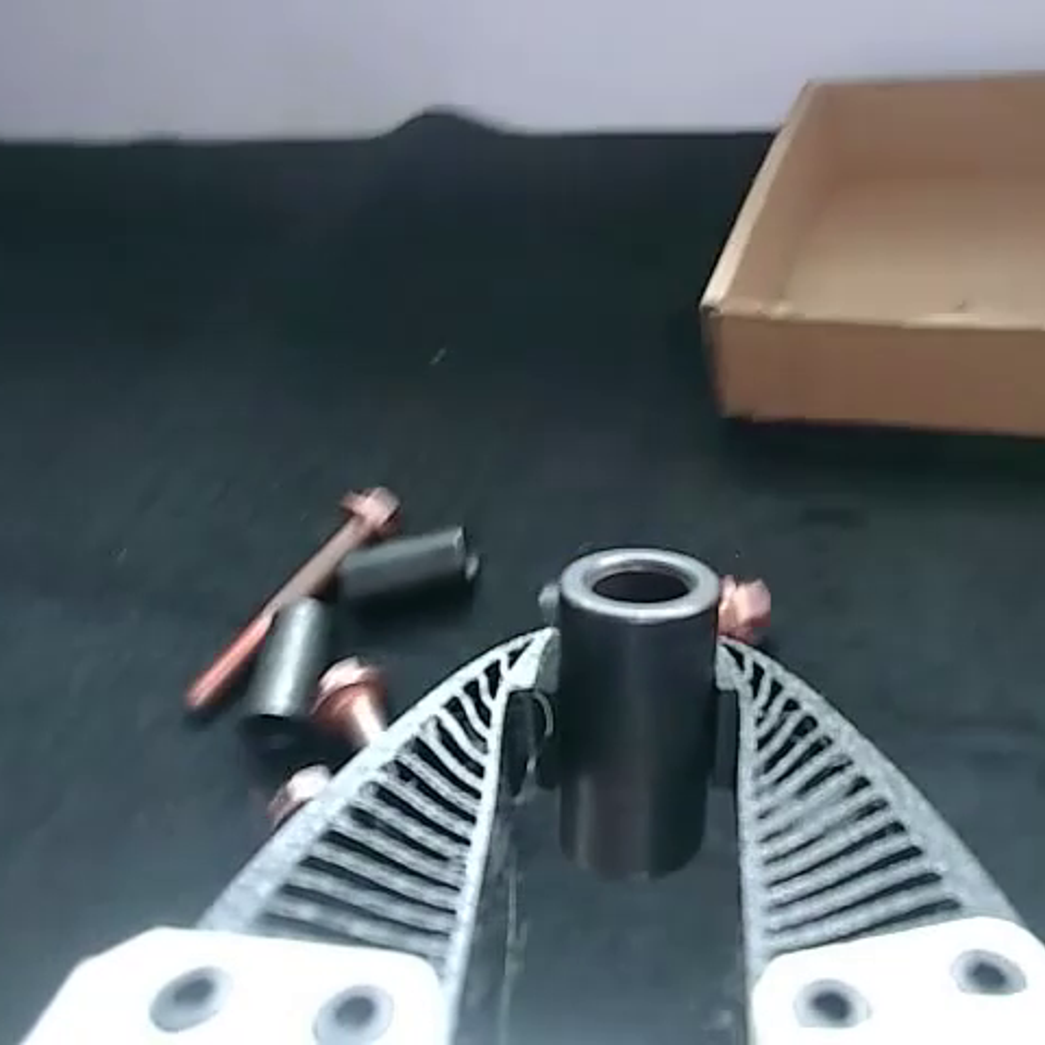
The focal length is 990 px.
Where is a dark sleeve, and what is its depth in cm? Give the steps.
Pixel: (634, 708)
Endpoints: (627, 878), (632, 547)
Apparent span = sqrt((632 - 627)^2 + (878 - 547)^2) = 331 px
Physical span ≈ 4.1 cm
Distance from the camera = focal length * physical span / apparent span = 990 * 4.1 / 331 = 12.3 cm
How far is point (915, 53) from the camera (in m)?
0.39
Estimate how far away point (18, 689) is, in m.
0.29
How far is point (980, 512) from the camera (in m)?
0.27
